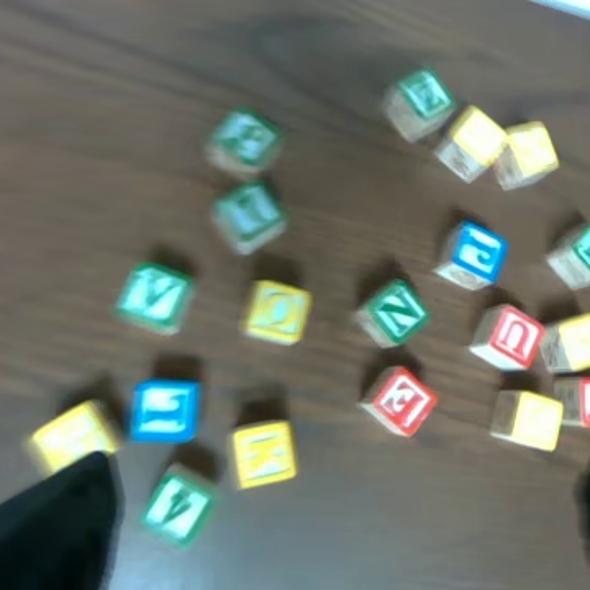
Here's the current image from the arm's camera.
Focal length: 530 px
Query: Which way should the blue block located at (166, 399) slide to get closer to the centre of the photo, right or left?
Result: right
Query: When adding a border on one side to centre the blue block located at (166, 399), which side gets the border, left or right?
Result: left
